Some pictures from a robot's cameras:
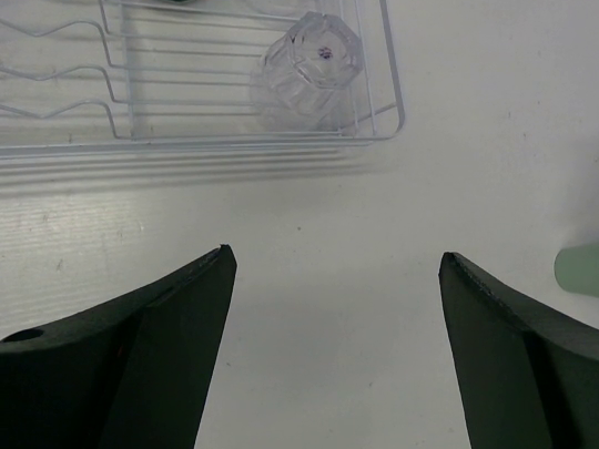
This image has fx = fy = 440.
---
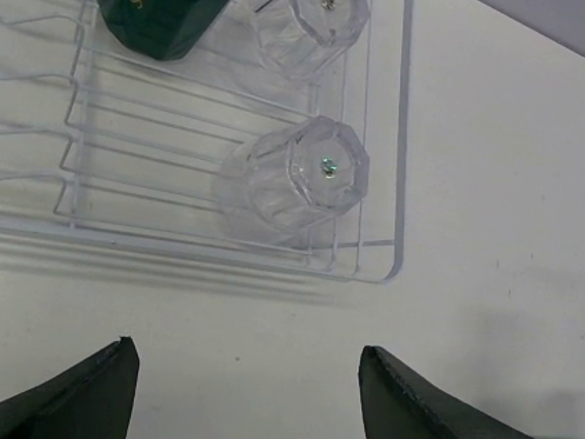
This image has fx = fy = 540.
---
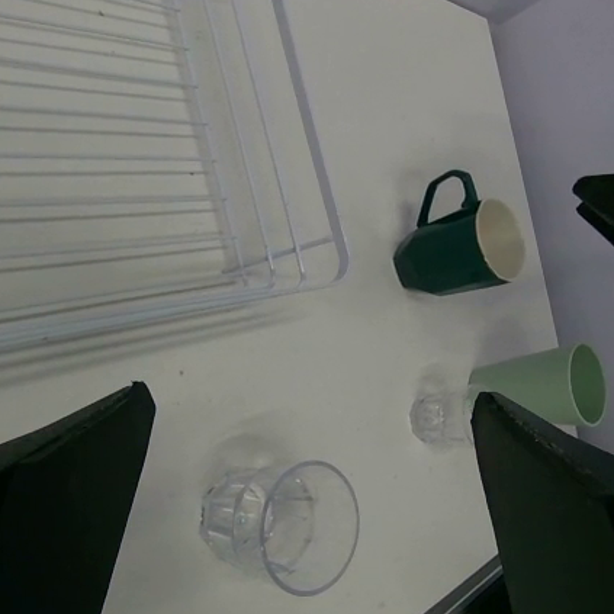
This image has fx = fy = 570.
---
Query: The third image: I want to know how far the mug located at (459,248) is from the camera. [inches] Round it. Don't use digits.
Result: twenty-one inches
